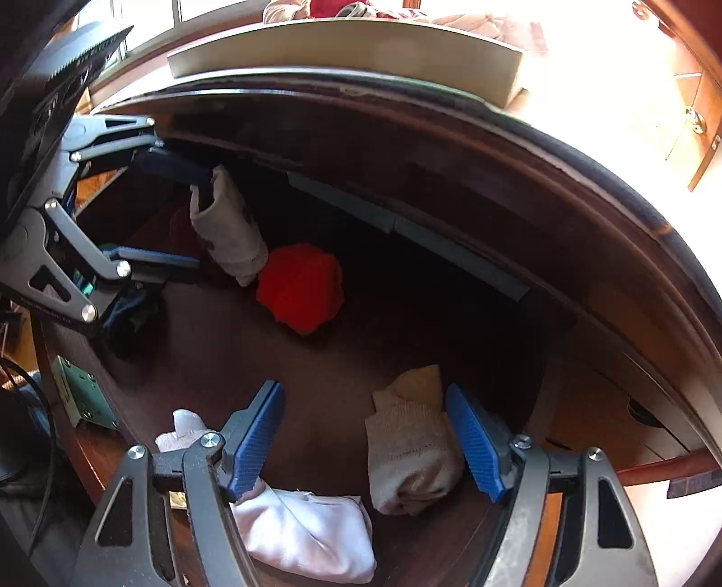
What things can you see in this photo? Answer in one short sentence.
There are several rolled or folded cloth items, including red, white and brownish ones, in a dark wooden drawer, with robot grippers around them.
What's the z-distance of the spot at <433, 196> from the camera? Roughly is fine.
Its depth is about 109 mm.
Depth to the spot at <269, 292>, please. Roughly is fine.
The spot at <269, 292> sits about 232 mm away.
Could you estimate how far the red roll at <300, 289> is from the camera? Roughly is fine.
Roughly 230 mm.
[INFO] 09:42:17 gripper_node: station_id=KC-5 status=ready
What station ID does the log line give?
KC-5
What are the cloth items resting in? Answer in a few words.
An open dark wooden drawer.
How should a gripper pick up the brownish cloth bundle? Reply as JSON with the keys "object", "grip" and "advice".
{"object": "brownish cloth bundle", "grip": "gentle pinch from both sides", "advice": "Close the fingers around the middle and lift slowly so it does not unroll."}
